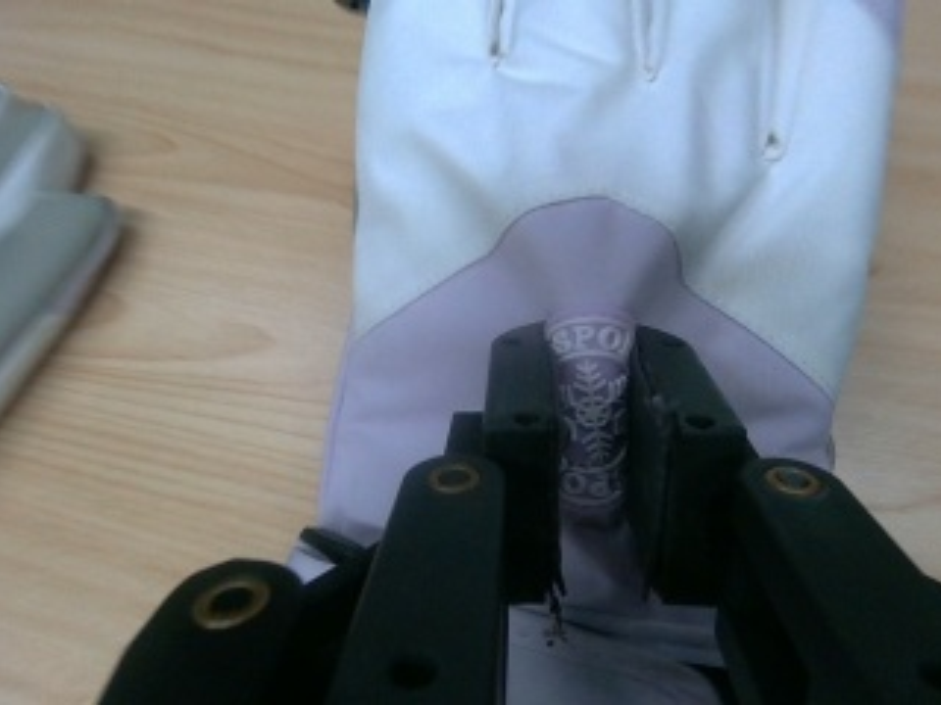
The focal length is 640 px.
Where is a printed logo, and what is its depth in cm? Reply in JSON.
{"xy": [592, 427], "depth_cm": 9.3}
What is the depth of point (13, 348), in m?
0.17
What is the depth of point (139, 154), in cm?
22.1
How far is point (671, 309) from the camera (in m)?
0.10
